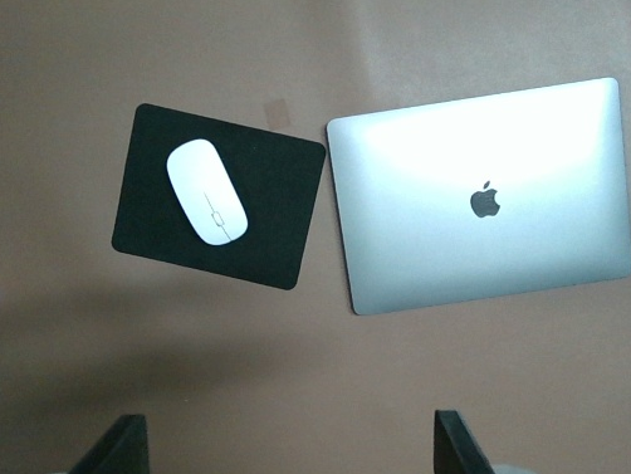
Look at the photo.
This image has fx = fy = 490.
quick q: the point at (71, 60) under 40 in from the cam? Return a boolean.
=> True
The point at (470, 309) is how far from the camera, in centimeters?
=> About 53 cm
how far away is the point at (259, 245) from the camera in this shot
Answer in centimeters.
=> About 53 cm
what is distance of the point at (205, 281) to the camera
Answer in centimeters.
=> About 54 cm
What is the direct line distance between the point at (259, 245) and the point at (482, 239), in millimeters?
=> About 237 mm
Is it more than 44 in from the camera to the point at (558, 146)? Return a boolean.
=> False
